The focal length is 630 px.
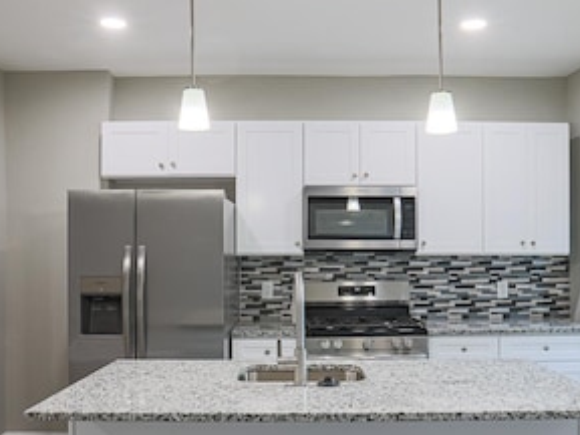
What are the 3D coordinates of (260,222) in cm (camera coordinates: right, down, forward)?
(-19, 5, 427)

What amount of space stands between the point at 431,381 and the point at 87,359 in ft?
7.50

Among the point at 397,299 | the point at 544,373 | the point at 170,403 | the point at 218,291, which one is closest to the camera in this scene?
the point at 170,403

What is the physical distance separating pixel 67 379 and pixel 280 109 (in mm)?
2385

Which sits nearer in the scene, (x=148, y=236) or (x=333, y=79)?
(x=148, y=236)

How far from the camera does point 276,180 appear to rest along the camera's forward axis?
4277mm

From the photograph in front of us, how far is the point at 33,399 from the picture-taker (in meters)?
4.29

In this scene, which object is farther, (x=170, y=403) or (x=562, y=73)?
(x=562, y=73)

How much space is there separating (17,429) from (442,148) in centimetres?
353

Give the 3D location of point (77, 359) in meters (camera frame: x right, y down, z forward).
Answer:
(-1.27, 0.86, 3.74)

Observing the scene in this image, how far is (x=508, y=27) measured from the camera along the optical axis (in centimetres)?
364

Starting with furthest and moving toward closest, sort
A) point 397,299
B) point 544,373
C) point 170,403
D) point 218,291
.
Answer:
point 397,299
point 218,291
point 544,373
point 170,403

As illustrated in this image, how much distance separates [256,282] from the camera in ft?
14.9

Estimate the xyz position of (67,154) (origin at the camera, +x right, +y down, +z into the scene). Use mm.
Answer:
(-1530, -422, 4434)

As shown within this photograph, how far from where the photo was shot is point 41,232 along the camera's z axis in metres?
4.41

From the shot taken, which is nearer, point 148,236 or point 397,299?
point 148,236

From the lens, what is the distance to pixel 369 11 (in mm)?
3418

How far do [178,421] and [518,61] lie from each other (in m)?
3.42

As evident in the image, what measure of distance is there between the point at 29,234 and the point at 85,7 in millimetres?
1753

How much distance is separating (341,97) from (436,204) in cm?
104

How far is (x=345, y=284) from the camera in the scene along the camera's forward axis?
4439 mm

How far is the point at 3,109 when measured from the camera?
4479 millimetres

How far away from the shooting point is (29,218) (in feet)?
14.5
